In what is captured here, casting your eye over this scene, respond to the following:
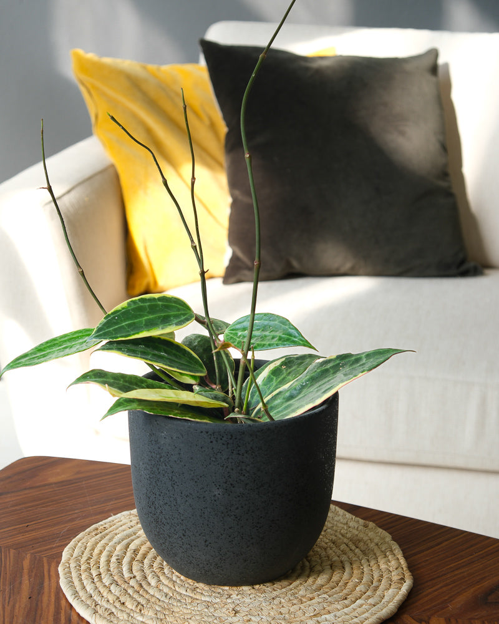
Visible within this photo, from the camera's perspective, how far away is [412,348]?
3.15ft

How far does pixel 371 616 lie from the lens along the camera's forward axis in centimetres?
43

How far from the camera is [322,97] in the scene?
132cm

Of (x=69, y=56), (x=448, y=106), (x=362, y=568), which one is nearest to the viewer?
(x=362, y=568)

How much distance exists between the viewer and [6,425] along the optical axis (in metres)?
1.87

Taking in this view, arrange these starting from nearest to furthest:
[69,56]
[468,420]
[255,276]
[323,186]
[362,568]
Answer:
[255,276]
[362,568]
[468,420]
[323,186]
[69,56]

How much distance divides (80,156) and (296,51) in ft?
2.17

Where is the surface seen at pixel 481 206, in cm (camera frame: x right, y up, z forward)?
(54, 24, 146)

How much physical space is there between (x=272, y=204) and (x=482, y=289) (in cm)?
44

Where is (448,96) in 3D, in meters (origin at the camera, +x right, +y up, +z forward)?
(0.48, 0.52, 1.51)

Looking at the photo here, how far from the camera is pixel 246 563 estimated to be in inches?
17.1

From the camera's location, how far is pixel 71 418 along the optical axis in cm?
111

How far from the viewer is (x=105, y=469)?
67 centimetres

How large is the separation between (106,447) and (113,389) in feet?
2.42

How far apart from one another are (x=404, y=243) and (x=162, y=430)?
3.18 feet

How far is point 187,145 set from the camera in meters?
1.39

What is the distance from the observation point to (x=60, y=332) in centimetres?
108

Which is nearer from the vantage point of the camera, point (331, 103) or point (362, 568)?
point (362, 568)

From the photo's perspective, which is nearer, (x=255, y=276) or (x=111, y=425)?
(x=255, y=276)

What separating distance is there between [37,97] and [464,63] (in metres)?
1.47

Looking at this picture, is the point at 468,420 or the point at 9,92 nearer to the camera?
the point at 468,420

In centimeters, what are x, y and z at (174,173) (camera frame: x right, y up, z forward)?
(-16, 29, 133)

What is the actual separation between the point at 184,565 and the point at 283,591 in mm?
79
